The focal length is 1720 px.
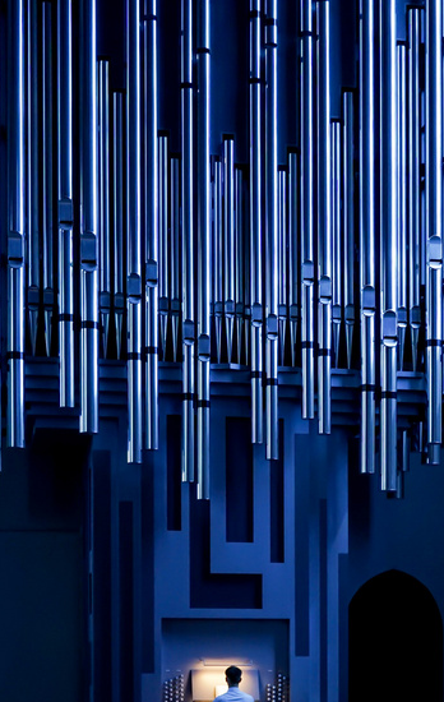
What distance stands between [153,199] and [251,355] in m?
1.88

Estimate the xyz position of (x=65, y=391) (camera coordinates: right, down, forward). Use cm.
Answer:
(-151, 39, 1660)

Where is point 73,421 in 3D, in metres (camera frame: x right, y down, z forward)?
(-1.56, 0.74, 18.08)

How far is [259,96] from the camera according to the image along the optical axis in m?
17.8

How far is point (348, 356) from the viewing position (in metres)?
18.3

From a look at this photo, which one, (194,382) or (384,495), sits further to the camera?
(384,495)

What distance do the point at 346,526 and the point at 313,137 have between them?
4476mm

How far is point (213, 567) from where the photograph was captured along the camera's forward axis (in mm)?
18533

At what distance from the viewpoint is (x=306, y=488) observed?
19.1m

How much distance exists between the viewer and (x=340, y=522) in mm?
19195

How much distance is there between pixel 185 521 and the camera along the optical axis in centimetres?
1843

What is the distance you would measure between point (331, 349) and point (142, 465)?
2.39m

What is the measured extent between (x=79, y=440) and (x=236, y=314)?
2.65 metres

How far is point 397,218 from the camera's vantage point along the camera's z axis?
18149mm

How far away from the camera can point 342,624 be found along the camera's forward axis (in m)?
19.6

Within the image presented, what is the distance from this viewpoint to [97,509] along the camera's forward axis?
718 inches

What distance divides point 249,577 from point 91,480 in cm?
207

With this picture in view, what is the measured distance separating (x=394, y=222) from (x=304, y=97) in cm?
163

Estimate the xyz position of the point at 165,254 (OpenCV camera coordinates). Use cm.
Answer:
(-59, -100, 1787)
